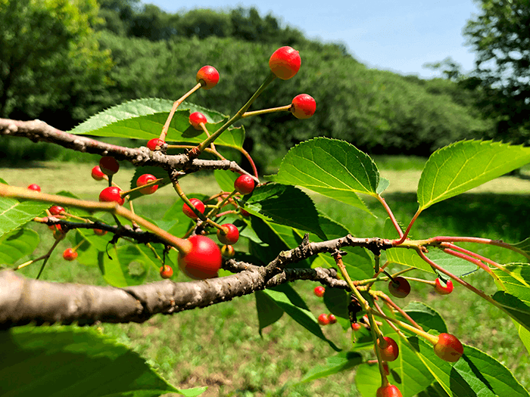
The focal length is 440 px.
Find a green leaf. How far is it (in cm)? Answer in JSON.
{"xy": [154, 122], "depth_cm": 14.8}
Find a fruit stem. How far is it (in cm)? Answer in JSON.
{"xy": [233, 118], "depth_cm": 12.6}
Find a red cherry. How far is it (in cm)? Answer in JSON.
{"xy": [201, 258], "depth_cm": 9.0}
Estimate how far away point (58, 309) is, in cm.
7.1
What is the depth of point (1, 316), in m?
0.07
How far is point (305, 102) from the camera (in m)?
0.15
